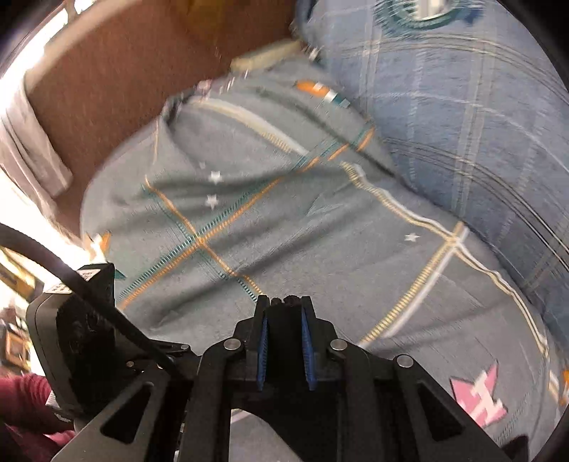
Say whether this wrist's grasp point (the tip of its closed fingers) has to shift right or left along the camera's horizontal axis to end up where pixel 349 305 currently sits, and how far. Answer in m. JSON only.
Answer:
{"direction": "right", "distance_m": 0.062}

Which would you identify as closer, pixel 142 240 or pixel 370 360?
pixel 370 360

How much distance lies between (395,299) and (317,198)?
0.14 metres

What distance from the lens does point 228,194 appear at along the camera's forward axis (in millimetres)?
222

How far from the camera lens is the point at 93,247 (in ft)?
0.69

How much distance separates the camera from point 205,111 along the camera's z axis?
0.737 feet

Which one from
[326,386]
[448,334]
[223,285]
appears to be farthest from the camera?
[223,285]

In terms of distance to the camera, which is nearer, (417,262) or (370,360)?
(370,360)

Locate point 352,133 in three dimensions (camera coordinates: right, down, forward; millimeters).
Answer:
(88, -137, 238)

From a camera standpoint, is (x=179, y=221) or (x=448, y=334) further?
(x=179, y=221)

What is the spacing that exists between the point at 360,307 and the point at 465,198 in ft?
0.64

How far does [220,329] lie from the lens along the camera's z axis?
0.725ft

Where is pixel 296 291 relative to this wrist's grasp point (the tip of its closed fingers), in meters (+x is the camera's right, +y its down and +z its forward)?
(0.014, 0.012, 0.090)

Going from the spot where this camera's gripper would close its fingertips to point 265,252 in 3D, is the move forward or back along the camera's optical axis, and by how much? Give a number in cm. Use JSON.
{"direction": "forward", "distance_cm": 10.2}

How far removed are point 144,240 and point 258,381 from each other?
21.5 cm

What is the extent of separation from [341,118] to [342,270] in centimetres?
18.6

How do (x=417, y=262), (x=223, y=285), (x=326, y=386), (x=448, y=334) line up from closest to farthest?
(x=326, y=386) < (x=448, y=334) < (x=417, y=262) < (x=223, y=285)

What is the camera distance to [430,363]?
136 millimetres

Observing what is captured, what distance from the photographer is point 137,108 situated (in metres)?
0.28

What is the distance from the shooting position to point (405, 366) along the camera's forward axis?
61 millimetres

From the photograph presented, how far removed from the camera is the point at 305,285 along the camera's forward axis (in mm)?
220

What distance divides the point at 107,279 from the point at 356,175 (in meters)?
0.27

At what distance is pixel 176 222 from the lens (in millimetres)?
216

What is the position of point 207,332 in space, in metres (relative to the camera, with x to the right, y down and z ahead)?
(-0.084, 0.100, 0.222)

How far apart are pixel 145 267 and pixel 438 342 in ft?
1.00

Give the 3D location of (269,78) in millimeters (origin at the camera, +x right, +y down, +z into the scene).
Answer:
(-17, -233, 245)

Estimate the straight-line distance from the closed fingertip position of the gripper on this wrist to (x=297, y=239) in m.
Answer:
0.11
